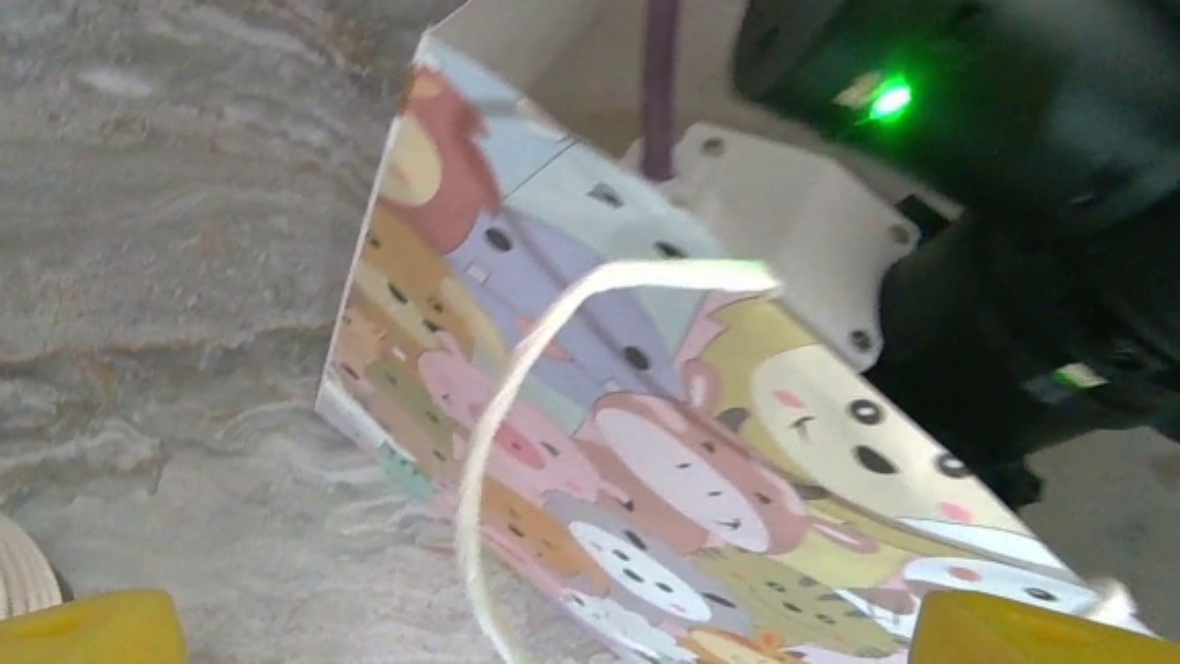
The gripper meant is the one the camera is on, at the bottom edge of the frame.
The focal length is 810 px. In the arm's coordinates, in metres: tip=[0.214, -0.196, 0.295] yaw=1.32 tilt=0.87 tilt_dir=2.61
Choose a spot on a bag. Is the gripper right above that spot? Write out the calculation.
Bag: pixel (718, 496)
Where the gripper would land: (338, 647)
Error right in the picture: about 0.065 m
Error up in the picture: about 0.032 m
Picture right, in the arm's axes = (cos(yaw), sin(yaw)) = (cos(1.32), sin(1.32)) = (0.248, 0.969)
Picture up, in the arm's axes = (-sin(yaw), cos(yaw)) = (-0.969, 0.248)
Move = error right * picture right + error up * picture up = 0.065 * (0.248, 0.969) + 0.032 * (-0.969, 0.248) = (-0.015, 0.071) m
Goal = tip + move = (0.214, -0.196) + (-0.015, 0.071) = (0.199, -0.125) m
Length of the move = sqrt((-0.015)^2 + 0.071^2) = 0.073 m
Lined up (within 0.02 m)? 0.073 >= 0.02, so no
